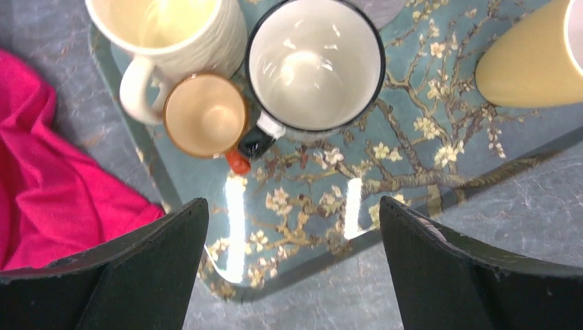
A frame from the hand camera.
(1) An arrow in the image starts at the cream cup at pixel (165, 27) and ends at the black-rimmed white cup at pixel (315, 65). Ignoring vertical movement, which way does it point, left or right?
Solution: right
(2) In 'from the camera, the black-rimmed white cup at pixel (315, 65) is on the ___ of the small orange cup at pixel (205, 115)', which option is incorrect, right or left?
Solution: left
(3) With pixel x increasing to the right, is the image centre's x minus the cream cup at pixel (165, 27)'s x-coordinate positive or negative?
Solution: positive
(4) Zoomed in at the top of this image and scrolling down, which of the small orange cup at pixel (205, 115) or the cream cup at pixel (165, 27) comes into view first?
Solution: the cream cup
